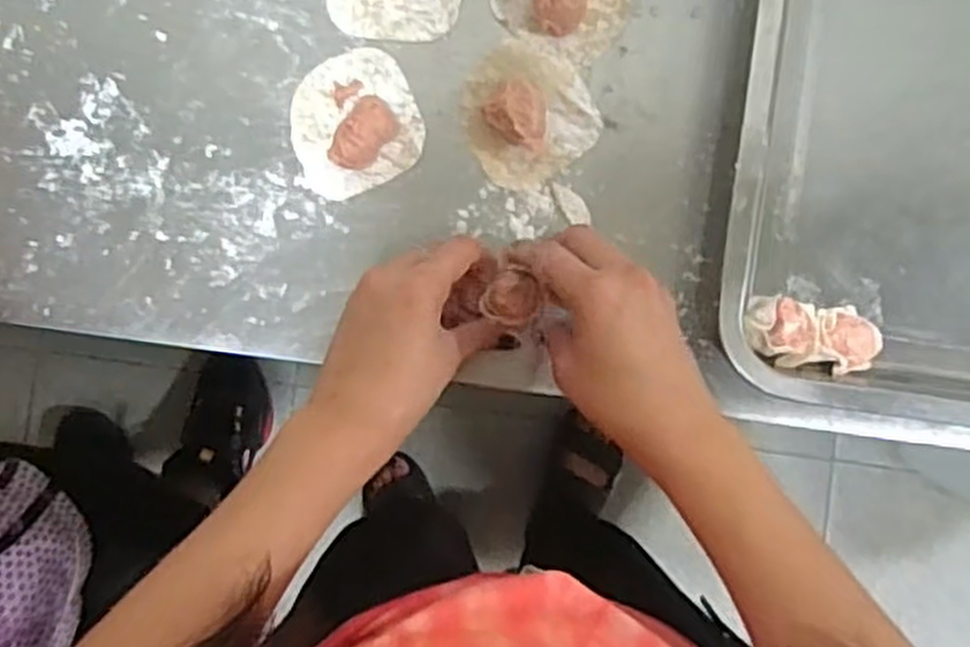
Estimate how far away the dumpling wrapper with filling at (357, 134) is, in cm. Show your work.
Endpoints: (327, 59), (383, 185)
Physical size ≈ 7.9 cm
Size in pixels = √((383 − 327)² + (185 − 59)²) = 138 px
Focal length ≈ 870 px
Depth = focal length × physical size ÷ size in pixels = 870 × 7.9 ÷ 138 = 49.8 cm
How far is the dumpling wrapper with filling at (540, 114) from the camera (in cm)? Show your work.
Endpoints: (488, 53), (563, 173)
Physical size ≈ 8.0 cm
Size in pixels = √((563 − 488)² + (173 − 53)²) = 142 px
Depth = focal length × physical size ÷ size in pixels = 870 × 8.0 ÷ 142 = 49.0 cm
